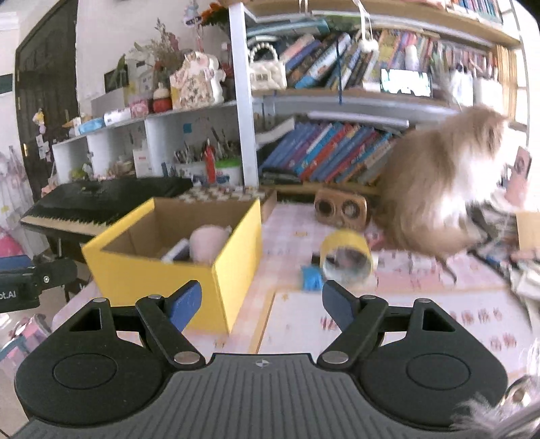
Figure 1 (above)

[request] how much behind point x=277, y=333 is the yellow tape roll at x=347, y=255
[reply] roughly 9.2 cm
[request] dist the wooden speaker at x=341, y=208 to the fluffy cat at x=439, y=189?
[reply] roughly 23.4 cm
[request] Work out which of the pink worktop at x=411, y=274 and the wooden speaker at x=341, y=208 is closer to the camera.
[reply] the pink worktop
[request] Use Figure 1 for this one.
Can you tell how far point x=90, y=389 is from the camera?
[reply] roughly 3.7 cm
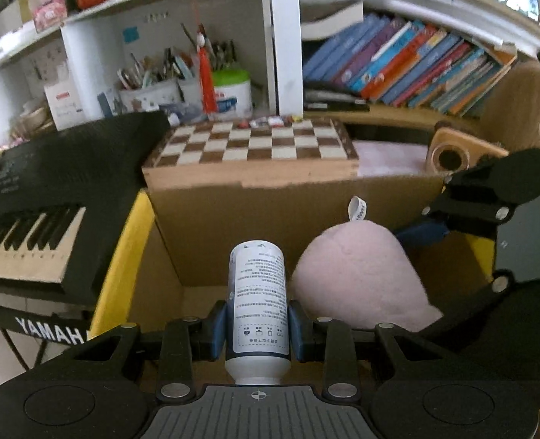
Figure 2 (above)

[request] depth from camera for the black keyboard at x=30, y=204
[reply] roughly 35.1 cm
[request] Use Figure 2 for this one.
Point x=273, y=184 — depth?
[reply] roughly 19.8 cm
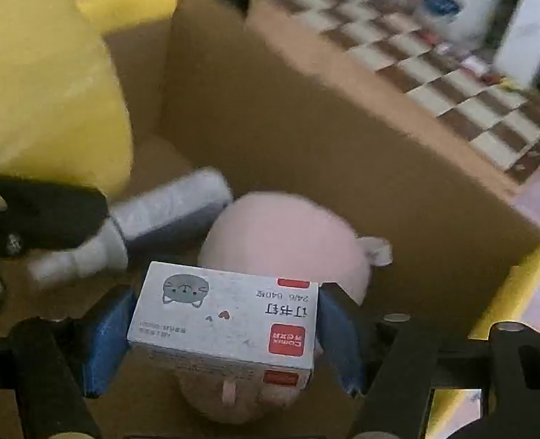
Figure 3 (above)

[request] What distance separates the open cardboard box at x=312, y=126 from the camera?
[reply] roughly 25.1 cm
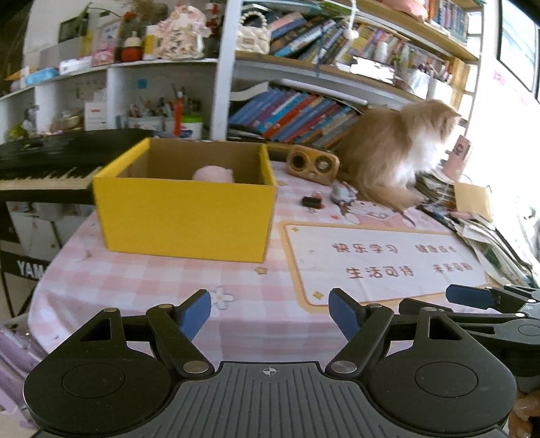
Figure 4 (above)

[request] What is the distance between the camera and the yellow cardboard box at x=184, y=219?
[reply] roughly 30.0 cm
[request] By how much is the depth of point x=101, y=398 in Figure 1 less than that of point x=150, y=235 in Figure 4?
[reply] 27.0 cm
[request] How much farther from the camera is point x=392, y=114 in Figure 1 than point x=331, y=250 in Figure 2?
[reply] 52.0 cm
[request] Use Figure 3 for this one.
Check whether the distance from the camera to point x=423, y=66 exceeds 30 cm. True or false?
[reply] true
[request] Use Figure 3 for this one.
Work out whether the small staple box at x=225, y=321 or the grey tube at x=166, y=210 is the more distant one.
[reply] the grey tube
